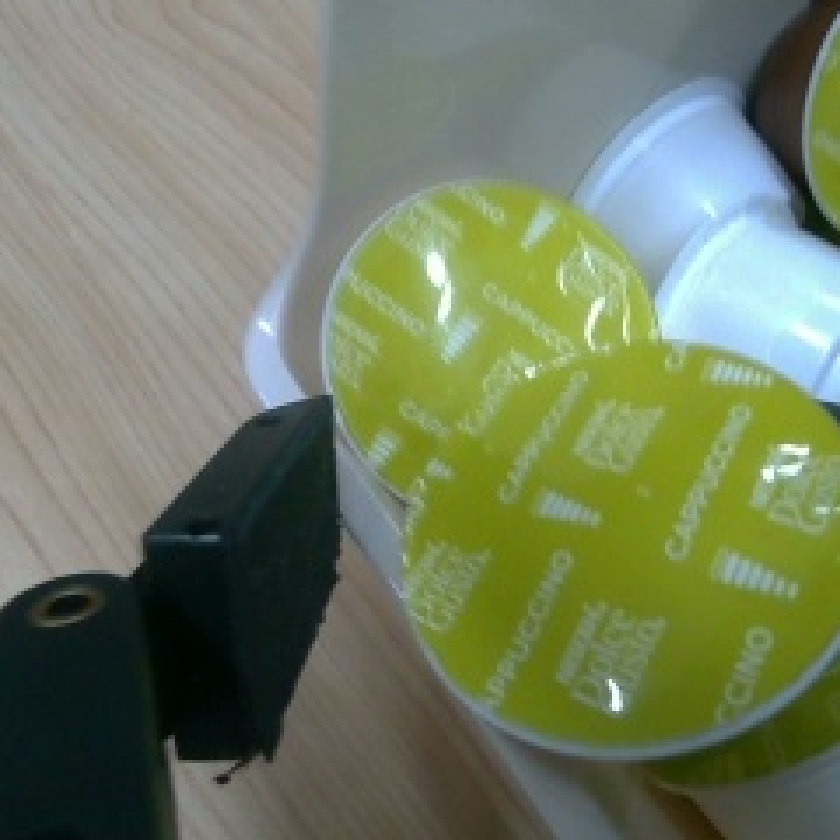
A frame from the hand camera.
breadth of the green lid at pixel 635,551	5.1 centimeters.
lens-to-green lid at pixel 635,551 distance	8.3 centimeters.
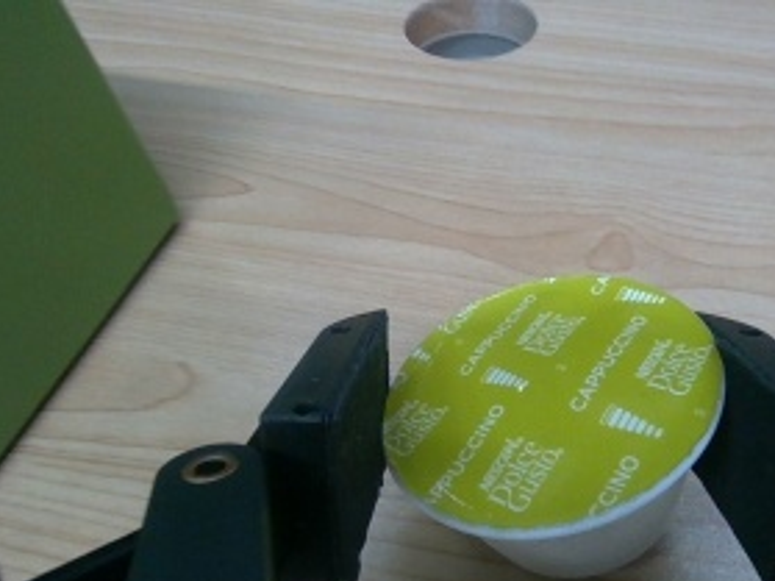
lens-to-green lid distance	8.2 centimeters.
